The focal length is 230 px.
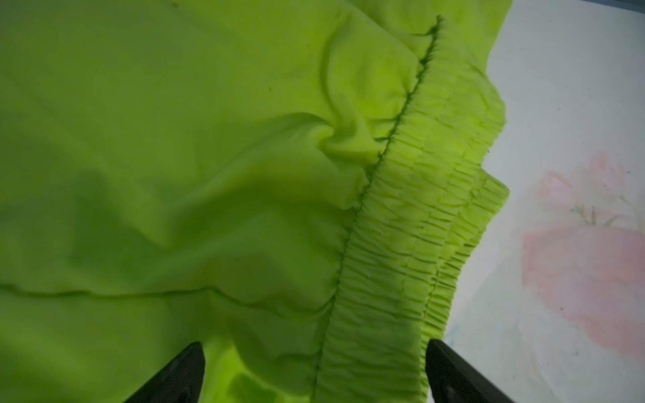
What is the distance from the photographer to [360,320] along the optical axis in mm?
98

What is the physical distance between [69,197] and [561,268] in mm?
280

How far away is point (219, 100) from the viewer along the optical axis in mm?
117

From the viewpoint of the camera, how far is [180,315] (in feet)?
0.332

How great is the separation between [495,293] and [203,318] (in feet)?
0.554

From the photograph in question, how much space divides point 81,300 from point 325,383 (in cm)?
11.2

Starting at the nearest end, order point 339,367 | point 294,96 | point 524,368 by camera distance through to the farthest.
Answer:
point 339,367 → point 294,96 → point 524,368

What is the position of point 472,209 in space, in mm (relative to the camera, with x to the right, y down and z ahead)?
(82, -4, 116)

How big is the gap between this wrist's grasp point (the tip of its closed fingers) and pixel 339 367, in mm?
14

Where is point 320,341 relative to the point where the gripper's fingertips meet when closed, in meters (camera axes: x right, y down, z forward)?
(0.003, 0.000, 0.004)

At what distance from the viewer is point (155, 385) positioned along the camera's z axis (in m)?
0.069

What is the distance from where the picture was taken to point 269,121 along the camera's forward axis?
0.375 feet

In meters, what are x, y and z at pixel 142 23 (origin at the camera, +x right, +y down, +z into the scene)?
(-0.092, -0.097, 0.121)

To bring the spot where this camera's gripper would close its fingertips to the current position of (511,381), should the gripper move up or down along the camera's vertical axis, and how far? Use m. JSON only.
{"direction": "down", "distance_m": 0.043}

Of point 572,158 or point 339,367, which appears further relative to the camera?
point 572,158

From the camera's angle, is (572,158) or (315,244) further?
(572,158)

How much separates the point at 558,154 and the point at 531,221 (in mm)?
48

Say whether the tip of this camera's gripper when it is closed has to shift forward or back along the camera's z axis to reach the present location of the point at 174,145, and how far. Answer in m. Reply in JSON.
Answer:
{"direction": "forward", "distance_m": 0.020}

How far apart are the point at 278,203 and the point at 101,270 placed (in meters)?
0.082

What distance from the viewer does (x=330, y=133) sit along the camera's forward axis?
111 mm

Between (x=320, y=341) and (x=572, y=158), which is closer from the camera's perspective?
(x=320, y=341)

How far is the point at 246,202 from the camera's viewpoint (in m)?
0.107

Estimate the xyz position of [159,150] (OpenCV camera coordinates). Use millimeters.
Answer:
(-78, -31, 113)

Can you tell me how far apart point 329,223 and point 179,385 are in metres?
0.077

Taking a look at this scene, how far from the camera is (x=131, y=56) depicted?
0.391 ft

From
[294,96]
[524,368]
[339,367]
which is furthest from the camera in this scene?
[524,368]

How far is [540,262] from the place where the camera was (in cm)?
14.5
